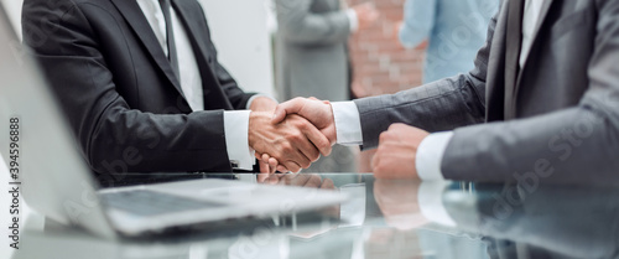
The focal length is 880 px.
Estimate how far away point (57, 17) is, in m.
1.51
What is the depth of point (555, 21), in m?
1.19
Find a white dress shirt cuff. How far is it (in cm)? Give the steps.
Position in the image: (238, 139)
Edge pixels: (234, 112), (243, 169)
Apparent size = √((243 - 234)² + (169 - 112)²) = 58 px
Physical size ≈ 10.0 cm
Distance = focal length · physical size / apparent size = 880 · 10.0 / 58 = 151.7 cm
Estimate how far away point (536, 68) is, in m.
1.22
